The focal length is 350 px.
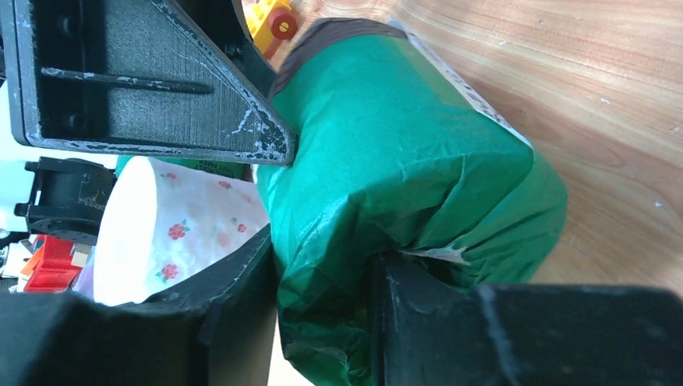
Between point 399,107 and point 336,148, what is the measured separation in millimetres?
24

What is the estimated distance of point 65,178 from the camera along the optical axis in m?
0.36

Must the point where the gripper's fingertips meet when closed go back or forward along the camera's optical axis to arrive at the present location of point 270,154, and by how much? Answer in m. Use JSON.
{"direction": "back", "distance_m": 0.029}

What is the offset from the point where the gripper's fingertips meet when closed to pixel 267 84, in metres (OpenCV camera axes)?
(-0.036, -0.082, 0.058)

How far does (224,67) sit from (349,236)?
6.9cm

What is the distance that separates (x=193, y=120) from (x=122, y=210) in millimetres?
162

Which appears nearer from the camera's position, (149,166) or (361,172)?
(361,172)

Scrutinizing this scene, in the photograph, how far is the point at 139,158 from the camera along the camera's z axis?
0.23m

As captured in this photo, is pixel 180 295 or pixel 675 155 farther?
pixel 675 155

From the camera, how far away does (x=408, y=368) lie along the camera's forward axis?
0.06 meters

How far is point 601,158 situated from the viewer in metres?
0.15

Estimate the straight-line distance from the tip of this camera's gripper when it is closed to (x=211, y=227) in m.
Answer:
0.10

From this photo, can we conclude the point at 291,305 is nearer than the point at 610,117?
Yes

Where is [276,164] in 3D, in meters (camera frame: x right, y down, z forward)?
(-0.022, -0.009, 0.122)

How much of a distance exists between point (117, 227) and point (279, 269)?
185mm

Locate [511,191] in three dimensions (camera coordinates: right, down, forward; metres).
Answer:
(0.051, 0.000, 0.101)

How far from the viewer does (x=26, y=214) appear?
331mm

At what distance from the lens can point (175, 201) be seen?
208mm

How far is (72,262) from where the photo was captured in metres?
0.75

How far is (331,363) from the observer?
0.379ft

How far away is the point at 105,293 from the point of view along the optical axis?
22.9 cm

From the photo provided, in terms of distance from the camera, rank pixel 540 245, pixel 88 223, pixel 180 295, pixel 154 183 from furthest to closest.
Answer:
pixel 88 223, pixel 154 183, pixel 540 245, pixel 180 295

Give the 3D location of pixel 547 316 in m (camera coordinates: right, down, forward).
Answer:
(0.019, 0.012, 0.032)

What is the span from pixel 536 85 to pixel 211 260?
8.25 inches

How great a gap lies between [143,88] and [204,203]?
119mm

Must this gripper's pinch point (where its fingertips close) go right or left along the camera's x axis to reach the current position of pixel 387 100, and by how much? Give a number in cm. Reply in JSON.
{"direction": "right", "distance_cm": 2.2}

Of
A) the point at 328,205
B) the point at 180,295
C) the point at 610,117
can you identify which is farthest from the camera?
the point at 610,117
